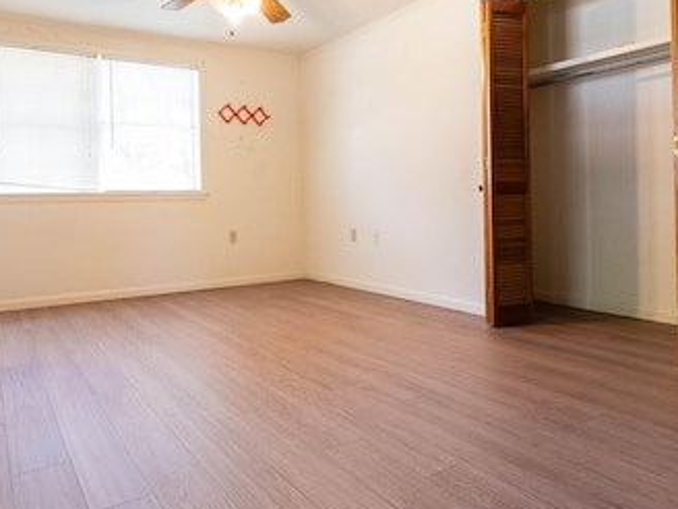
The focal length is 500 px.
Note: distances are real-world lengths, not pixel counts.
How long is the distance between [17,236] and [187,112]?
5.76 ft

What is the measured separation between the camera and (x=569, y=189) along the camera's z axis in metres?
3.73

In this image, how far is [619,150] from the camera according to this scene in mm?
3415

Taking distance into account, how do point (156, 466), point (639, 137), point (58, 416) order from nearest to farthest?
point (156, 466) → point (58, 416) → point (639, 137)

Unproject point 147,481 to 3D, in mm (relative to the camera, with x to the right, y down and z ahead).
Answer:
(-563, 642, 1477)

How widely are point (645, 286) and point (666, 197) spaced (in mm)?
571

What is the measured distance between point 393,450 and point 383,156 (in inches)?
113

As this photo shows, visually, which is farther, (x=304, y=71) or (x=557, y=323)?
(x=304, y=71)

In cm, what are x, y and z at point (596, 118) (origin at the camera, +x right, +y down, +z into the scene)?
(170, -94, 351)

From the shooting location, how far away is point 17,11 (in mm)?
3367

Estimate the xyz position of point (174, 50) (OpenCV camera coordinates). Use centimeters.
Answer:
(-149, -183, 420)

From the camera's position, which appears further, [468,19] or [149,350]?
[468,19]

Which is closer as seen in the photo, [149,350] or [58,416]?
[58,416]

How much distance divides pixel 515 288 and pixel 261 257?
2.46 m

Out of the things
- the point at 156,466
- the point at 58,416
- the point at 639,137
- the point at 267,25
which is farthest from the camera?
the point at 267,25

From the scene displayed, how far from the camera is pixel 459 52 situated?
11.4 feet

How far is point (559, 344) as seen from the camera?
2881 mm

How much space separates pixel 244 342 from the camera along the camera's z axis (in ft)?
9.44

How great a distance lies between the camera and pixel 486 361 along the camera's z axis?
8.51 feet

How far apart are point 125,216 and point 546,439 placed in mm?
3520

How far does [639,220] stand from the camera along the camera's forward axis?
336 cm

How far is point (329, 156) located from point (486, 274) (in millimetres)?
2091

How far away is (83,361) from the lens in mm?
2522
